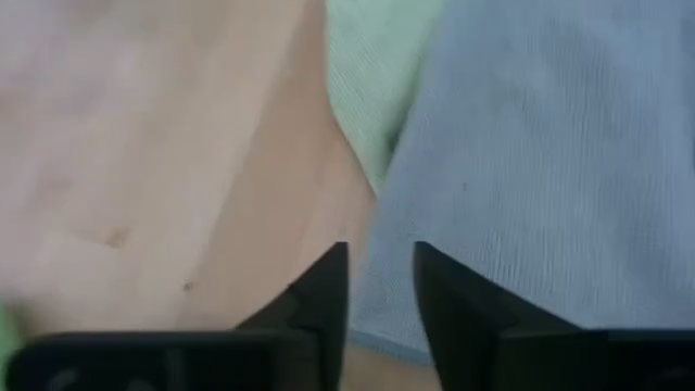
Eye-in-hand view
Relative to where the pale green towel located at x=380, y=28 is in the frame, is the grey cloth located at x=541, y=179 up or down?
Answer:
down
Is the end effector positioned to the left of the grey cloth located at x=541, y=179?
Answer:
yes
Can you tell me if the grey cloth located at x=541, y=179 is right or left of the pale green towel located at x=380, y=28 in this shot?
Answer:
right
